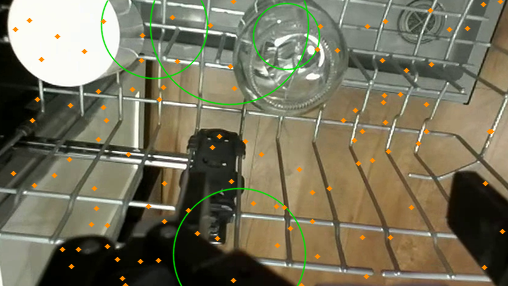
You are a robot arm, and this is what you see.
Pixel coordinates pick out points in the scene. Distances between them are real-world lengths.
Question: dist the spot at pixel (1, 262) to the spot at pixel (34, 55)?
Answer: 230 mm.

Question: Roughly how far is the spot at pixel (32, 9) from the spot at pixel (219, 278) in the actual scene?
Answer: 307 mm.

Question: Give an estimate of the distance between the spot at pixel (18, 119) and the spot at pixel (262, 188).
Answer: 893 mm.

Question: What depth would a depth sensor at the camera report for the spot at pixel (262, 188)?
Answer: 1288 mm.

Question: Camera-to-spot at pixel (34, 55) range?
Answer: 332 mm.

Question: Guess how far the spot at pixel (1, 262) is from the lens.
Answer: 439 mm.

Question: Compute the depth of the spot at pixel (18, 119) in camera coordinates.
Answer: 446 mm.

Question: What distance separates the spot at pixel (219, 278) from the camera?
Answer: 89 mm.

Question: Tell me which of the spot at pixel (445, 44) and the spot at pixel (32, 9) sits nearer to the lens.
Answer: The spot at pixel (32, 9).

